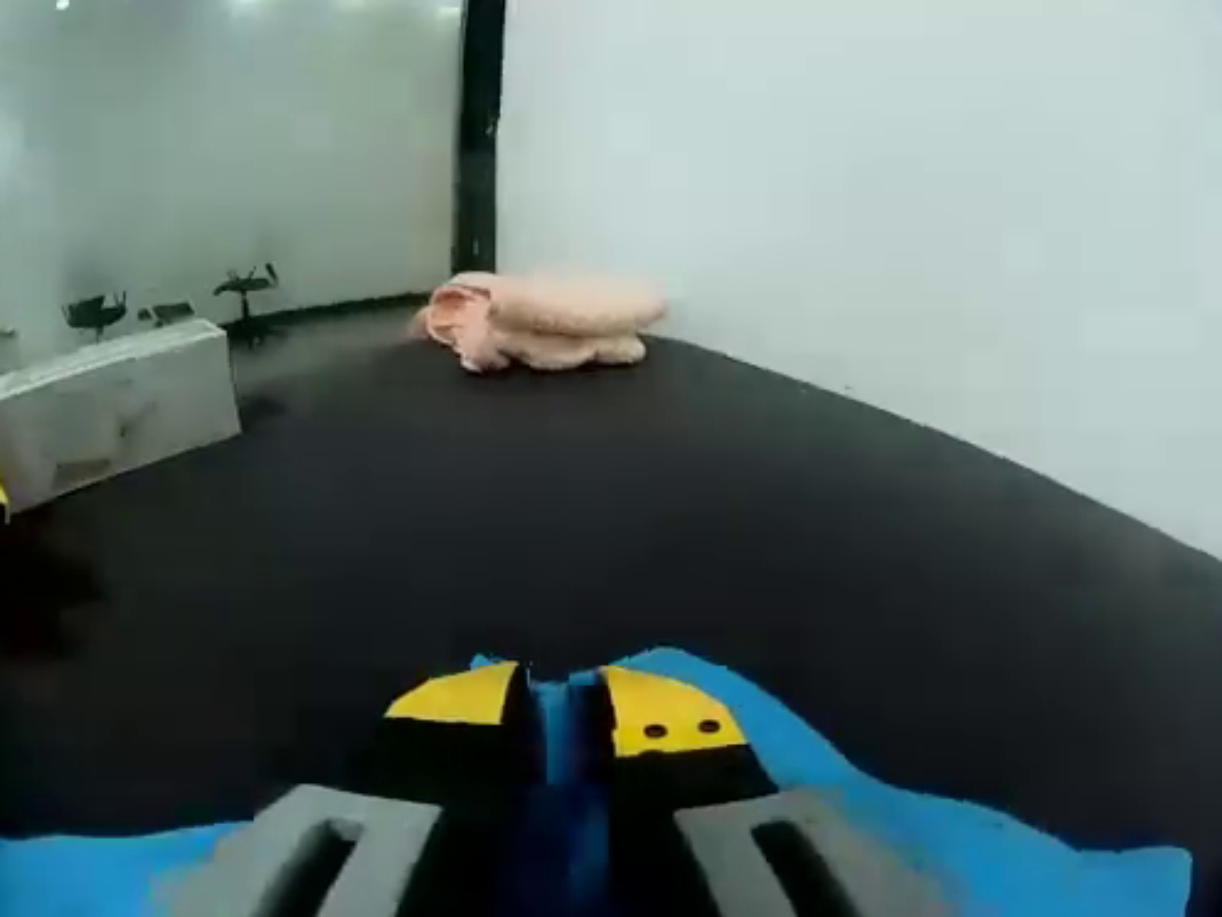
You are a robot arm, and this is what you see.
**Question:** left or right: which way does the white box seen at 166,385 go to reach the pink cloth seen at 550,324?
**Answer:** right

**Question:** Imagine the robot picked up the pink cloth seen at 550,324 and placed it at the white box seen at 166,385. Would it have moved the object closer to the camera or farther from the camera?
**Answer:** closer

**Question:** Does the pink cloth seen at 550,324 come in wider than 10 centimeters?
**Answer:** No.

